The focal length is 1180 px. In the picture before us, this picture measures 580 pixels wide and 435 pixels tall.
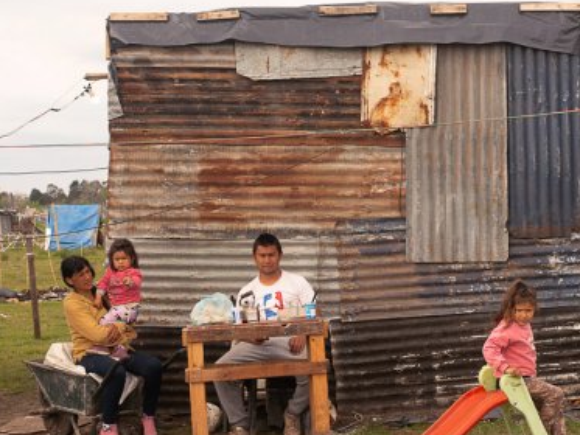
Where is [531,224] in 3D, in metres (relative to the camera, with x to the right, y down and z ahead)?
(1.94, 0.06, 9.38)

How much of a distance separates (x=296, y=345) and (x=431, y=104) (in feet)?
7.45

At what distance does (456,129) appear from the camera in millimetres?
9393

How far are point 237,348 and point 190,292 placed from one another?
3.00 feet

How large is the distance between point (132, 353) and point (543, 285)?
3277mm

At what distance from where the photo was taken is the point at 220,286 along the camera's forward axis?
9.44 meters

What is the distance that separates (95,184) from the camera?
58.4 m

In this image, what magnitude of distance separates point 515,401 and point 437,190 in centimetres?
264

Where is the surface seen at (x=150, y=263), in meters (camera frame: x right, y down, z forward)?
(-1.12, 0.37, 9.51)

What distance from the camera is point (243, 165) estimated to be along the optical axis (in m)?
9.44

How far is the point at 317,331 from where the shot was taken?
26.9 feet

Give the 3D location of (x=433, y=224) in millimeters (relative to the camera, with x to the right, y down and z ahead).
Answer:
(1144, 56, 9382)

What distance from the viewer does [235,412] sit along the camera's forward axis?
8.72 metres

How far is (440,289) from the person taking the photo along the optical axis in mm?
9349

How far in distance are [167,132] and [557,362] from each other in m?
3.64

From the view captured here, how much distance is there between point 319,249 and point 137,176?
61.8 inches

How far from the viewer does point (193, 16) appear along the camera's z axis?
30.7ft

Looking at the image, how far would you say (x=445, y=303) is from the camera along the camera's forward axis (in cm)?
935
